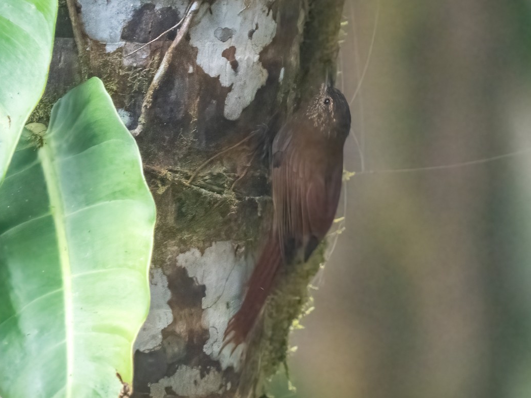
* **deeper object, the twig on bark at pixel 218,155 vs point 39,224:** the twig on bark at pixel 218,155
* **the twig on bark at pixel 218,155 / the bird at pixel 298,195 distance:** 0.052m
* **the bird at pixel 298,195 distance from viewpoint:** 0.286m
